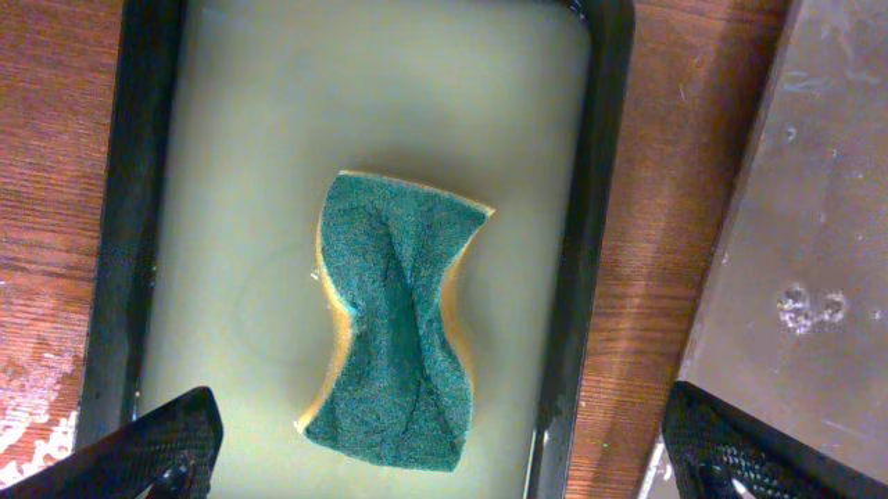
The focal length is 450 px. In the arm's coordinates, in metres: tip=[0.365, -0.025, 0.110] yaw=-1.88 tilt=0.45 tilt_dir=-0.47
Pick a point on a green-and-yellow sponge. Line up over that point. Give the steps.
Green-and-yellow sponge: pixel (396, 319)
Where the gripper would land: (425, 333)
Offset right in the picture ≈ -0.011 m
Offset up in the picture ≈ 0.006 m
Picture right, in the arm's axes = (cos(yaw), sin(yaw)) = (cos(-1.88), sin(-1.88)) = (-0.304, -0.953)
Picture up, in the arm's axes = (-sin(yaw), cos(yaw)) = (0.953, -0.304)
Move = offset right * picture right + offset up * picture up = -0.011 * (-0.304, -0.953) + 0.006 * (0.953, -0.304) = (0.009, 0.009) m
Target = tip + move = (0.365, -0.025) + (0.009, 0.009) = (0.374, -0.016) m
Length of the move = sqrt(0.009^2 + 0.009^2) = 0.013 m
Already lined up (within 0.02 m)? 0.013 < 0.02, so yes
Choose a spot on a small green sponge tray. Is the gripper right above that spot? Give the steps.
Small green sponge tray: pixel (222, 165)
Where the gripper would land: (425, 333)
Offset right in the picture ≈ -0.090 m
Offset up in the picture ≈ 0.070 m
Picture right, in the arm's axes = (cos(yaw), sin(yaw)) = (cos(-1.88), sin(-1.88)) = (-0.304, -0.953)
Picture up, in the arm's axes = (-sin(yaw), cos(yaw)) = (0.953, -0.304)
Move = offset right * picture right + offset up * picture up = -0.090 * (-0.304, -0.953) + 0.070 * (0.953, -0.304) = (0.094, 0.064) m
Target = tip + move = (0.365, -0.025) + (0.094, 0.064) = (0.459, 0.039) m
Length of the move = sqrt(0.094^2 + 0.064^2) = 0.114 m
Lined up (within 0.02 m)? 0.114 >= 0.02, so no
